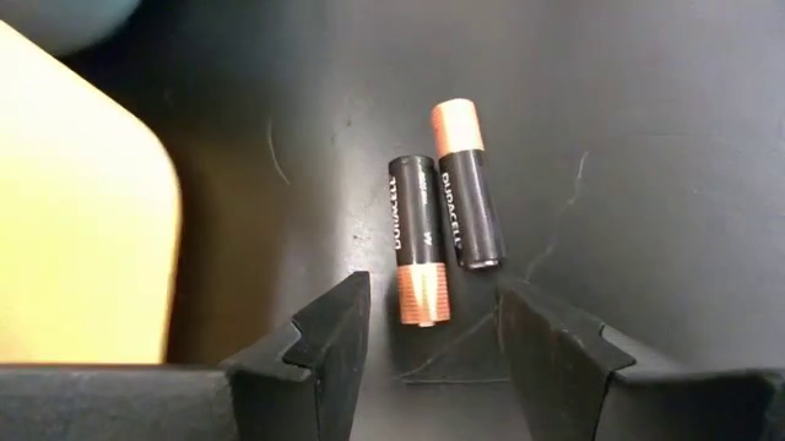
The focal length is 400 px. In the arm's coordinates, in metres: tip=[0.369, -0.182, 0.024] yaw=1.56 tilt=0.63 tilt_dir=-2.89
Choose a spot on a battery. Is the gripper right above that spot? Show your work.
Battery: at (423, 294)
Where the gripper would land: (433, 293)
Error right in the image ≈ -0.002 m
Error up in the image ≈ 0.000 m
Image right, in the arm's axes = (cos(yaw), sin(yaw)) = (cos(1.56), sin(1.56)) = (0.011, 1.000)
Image up, in the arm's axes = (-sin(yaw), cos(yaw)) = (-1.000, 0.011)
Move = error right × image right + error up × image up = -0.002 × (0.011, 1.000) + 0.000 × (-1.000, 0.011) = (0.000, -0.002) m
Goal = tip + move = (0.369, -0.182) + (0.000, -0.002) = (0.369, -0.184) m
Distance to move = √(0.000² + (-0.002)²) = 0.002 m
Lined up (within 0.02 m)? 0.002 < 0.02, so yes
